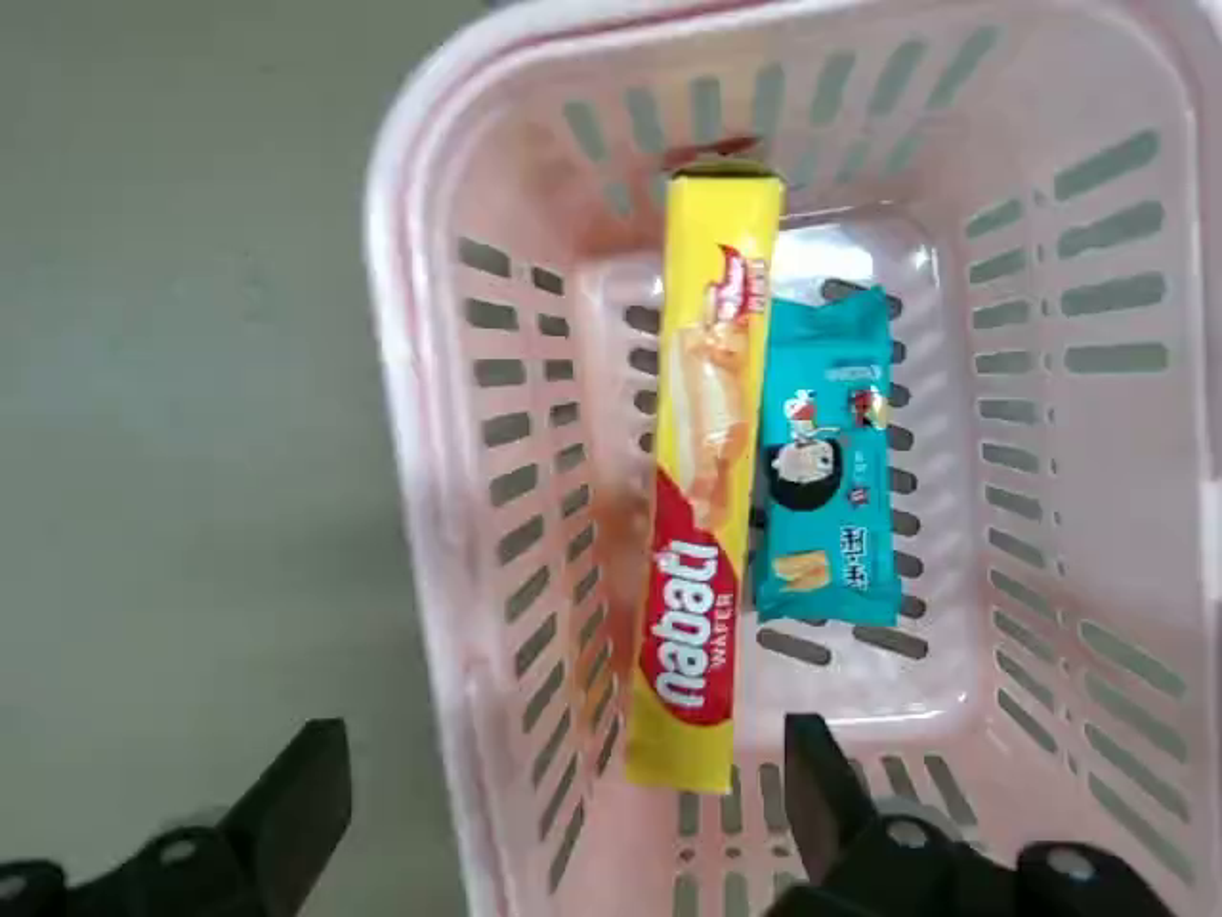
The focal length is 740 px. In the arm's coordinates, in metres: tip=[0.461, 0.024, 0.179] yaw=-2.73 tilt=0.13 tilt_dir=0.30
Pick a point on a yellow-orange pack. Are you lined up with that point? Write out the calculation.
Yellow-orange pack: pixel (703, 554)
Where the gripper would land: (647, 546)
Offset right in the image ≈ 0.026 m
Offset up in the image ≈ 0.018 m
Image right, in the arm's axes = (cos(yaw), sin(yaw)) = (cos(-2.73), sin(-2.73)) = (-0.916, -0.400)
Image up, in the arm's axes = (-sin(yaw), cos(yaw)) = (0.400, -0.916)
Move = offset right · image right + offset up · image up = 0.026 · (-0.916, -0.400) + 0.018 · (0.400, -0.916) = (-0.017, -0.027) m
Goal = tip + move = (0.461, 0.024) + (-0.017, -0.027) = (0.444, -0.003) m
Distance to move = √((-0.017)² + (-0.027)²) = 0.032 m
Lined up (within 0.02 m)? 0.032 ≥ 0.02, so no
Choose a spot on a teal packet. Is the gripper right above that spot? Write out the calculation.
Teal packet: pixel (827, 478)
Where the gripper would land: (647, 546)
Offset right in the image ≈ 0.071 m
Offset up in the image ≈ 0.035 m
Image right, in the arm's axes = (cos(yaw), sin(yaw)) = (cos(-2.73), sin(-2.73)) = (-0.916, -0.400)
Image up, in the arm's axes = (-sin(yaw), cos(yaw)) = (0.400, -0.916)
Move = offset right · image right + offset up · image up = 0.071 · (-0.916, -0.400) + 0.035 · (0.400, -0.916) = (-0.051, -0.060) m
Goal = tip + move = (0.461, 0.024) + (-0.051, -0.060) = (0.410, -0.036) m
Distance to move = √((-0.051)² + (-0.060)²) = 0.079 m
Lined up (within 0.02 m)? 0.079 ≥ 0.02, so no
